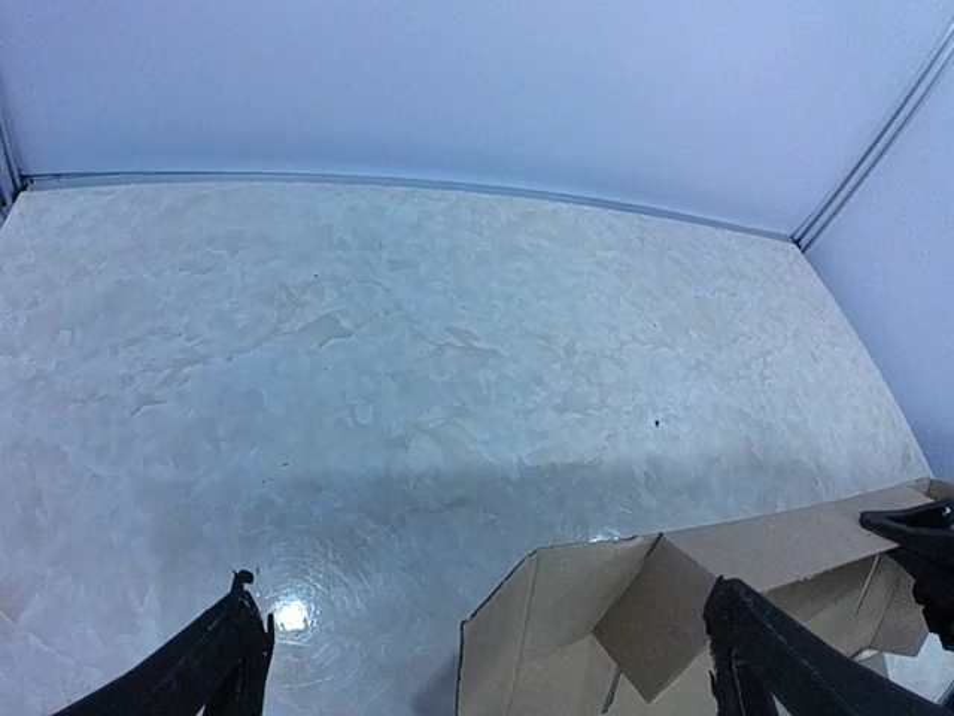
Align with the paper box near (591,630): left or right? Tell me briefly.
Hmm, right.

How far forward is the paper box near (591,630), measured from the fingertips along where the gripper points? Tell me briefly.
About 78 millimetres.

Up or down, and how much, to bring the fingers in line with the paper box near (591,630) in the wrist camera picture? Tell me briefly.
Estimate: 121 millimetres down.

